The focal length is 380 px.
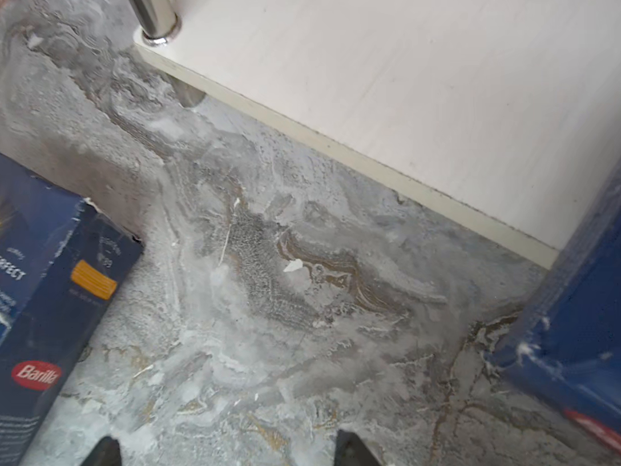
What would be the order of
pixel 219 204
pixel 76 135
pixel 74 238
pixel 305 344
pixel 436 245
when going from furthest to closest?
pixel 76 135, pixel 219 204, pixel 436 245, pixel 305 344, pixel 74 238

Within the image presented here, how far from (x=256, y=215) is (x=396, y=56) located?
0.401ft

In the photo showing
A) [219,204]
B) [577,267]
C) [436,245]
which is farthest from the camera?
[219,204]

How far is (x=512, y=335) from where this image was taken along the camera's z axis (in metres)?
0.148

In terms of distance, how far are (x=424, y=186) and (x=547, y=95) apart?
7.0 centimetres

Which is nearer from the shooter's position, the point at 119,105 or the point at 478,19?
the point at 478,19

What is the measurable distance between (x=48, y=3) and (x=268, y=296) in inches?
16.83

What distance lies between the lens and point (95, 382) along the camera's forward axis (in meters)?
0.227

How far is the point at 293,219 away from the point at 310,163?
43 millimetres

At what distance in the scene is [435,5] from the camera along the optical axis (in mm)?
239

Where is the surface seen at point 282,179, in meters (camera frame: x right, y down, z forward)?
(-0.023, -0.036, 0.278)

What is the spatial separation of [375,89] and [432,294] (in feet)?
0.371

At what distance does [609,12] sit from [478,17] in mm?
55

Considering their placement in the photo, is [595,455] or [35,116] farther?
[35,116]

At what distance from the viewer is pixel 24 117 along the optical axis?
32.6cm

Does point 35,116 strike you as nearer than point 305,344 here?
No

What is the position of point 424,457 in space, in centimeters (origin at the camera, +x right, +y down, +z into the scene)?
(5.4, 10.6, 21.0)

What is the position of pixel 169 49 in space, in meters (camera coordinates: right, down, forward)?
(-0.097, -0.118, 0.248)

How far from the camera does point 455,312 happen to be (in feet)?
0.780

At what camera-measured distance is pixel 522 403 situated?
22.0cm

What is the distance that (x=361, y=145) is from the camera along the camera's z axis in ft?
0.679

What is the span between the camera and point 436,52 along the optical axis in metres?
0.226

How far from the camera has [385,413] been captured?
0.218 meters
